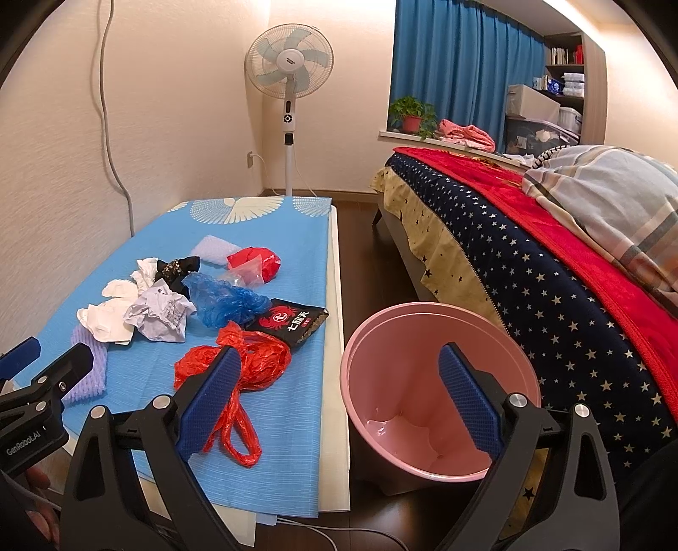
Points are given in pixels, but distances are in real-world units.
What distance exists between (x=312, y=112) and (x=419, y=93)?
1124mm

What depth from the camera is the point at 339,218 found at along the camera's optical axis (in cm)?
147.7

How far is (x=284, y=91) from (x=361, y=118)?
20.87 inches

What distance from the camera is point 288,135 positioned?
1.260 metres

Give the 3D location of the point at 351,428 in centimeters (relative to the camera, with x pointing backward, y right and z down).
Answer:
(-20.9, 1.2, 13.6)

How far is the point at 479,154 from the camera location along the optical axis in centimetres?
146.8

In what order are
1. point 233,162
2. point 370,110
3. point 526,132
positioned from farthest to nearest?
point 526,132 > point 370,110 > point 233,162

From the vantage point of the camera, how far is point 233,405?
190 millimetres

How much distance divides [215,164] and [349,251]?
708 mm

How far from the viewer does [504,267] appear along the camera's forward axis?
327 millimetres

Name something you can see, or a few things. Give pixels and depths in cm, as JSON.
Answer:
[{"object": "standing fan", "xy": [289, 68], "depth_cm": 93.5}, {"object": "red wrapper", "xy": [254, 261], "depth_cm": 35.2}, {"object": "red plastic bag", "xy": [250, 360], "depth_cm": 22.0}, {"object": "black snack packet", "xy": [293, 324], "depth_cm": 28.8}, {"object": "bed", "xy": [530, 271], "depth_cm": 27.3}, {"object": "pink bin", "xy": [428, 382], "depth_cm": 40.4}]

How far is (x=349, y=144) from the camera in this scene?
149.0 cm

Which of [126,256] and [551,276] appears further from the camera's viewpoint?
[126,256]

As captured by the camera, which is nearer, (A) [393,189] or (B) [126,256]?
(B) [126,256]

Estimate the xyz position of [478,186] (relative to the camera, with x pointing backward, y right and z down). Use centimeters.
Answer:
(-46.9, 29.4, -19.5)

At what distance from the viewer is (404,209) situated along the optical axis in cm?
83.4

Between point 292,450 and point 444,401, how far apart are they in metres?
0.318

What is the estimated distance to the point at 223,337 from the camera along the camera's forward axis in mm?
221
